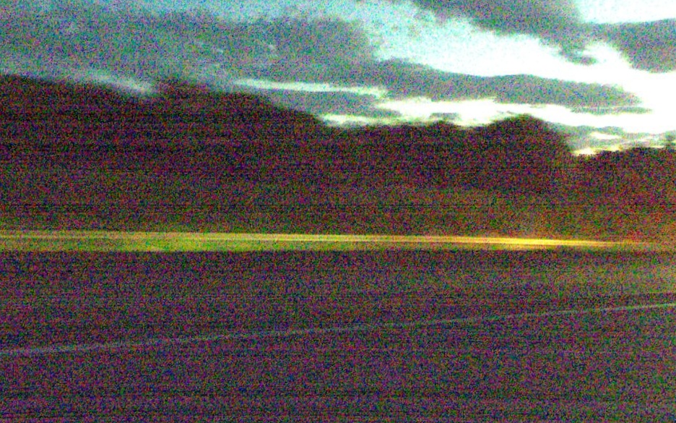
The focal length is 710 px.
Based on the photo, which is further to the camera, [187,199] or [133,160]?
[133,160]

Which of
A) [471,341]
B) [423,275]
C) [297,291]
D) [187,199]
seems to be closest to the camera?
[471,341]

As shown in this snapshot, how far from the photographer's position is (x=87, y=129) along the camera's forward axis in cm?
4136

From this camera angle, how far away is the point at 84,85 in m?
41.5

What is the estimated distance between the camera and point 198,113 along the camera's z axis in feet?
145

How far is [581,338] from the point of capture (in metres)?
10.3

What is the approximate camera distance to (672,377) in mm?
7800

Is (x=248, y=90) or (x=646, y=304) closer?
(x=646, y=304)

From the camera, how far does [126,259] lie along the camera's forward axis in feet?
35.8

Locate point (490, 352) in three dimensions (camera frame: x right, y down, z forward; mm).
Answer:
(1818, 1641, 8870)

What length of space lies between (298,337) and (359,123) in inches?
1933

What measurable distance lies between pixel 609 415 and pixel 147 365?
166 inches

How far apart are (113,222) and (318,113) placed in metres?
26.7

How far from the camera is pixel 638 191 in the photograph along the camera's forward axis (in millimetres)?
62937

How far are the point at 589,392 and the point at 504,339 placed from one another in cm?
303

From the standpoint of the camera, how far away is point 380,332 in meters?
9.93

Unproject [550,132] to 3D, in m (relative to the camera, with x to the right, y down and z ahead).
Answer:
(16.90, -6.05, 59.94)

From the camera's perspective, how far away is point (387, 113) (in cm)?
5763

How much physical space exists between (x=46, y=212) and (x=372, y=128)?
30.1 metres

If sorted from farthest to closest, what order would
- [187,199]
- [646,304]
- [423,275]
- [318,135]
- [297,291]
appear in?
1. [318,135]
2. [187,199]
3. [646,304]
4. [423,275]
5. [297,291]

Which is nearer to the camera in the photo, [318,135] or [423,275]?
[423,275]

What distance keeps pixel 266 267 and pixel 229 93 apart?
123 ft

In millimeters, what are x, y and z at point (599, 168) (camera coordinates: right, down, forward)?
(22404, -3564, 65201)
